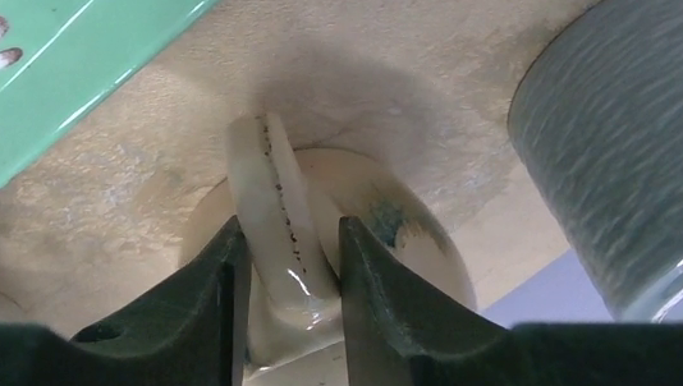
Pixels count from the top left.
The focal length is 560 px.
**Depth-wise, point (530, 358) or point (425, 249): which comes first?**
point (530, 358)

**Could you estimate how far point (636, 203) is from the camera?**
0.160m

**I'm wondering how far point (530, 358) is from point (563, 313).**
0.392m

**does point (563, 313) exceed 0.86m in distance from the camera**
no

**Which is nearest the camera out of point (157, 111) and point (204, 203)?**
point (157, 111)

